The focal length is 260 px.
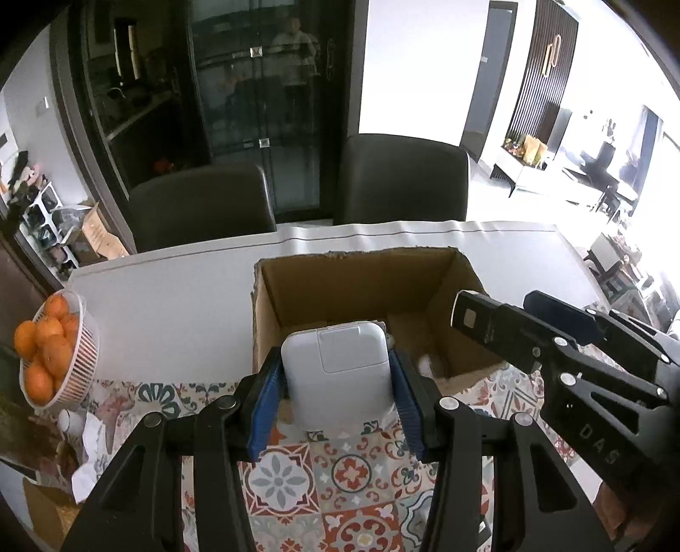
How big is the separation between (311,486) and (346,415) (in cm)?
25.1

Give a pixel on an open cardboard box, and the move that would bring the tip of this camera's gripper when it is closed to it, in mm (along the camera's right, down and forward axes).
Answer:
[340, 297], offset (4, -24, 198)

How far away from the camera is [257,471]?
10.29 inches

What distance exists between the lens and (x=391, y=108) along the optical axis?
1.02 m

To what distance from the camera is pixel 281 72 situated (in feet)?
2.90

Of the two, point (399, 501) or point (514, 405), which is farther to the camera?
point (514, 405)

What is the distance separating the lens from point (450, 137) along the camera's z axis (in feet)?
3.85

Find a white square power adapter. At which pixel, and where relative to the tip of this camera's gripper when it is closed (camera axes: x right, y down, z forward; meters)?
[335, 373], offset (0.000, -0.002, -0.033)

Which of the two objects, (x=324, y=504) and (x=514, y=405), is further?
(x=514, y=405)

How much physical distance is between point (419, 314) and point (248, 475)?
33.9 centimetres

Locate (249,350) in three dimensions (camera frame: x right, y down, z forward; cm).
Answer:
(-12.9, 9.1, 36.2)

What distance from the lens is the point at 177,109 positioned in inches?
34.92

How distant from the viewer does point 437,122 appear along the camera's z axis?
1097 mm

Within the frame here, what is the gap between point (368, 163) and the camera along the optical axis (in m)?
0.62

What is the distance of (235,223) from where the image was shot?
51.8 cm

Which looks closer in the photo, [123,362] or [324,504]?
[324,504]

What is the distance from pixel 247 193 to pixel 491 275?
1.724 feet

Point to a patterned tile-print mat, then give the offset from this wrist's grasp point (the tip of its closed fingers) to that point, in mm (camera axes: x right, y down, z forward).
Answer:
(340, 467), offset (4, 189, 142)

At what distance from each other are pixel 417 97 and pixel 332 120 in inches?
17.50

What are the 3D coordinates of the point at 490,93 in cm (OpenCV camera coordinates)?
(188.6, -240.1, 210.8)
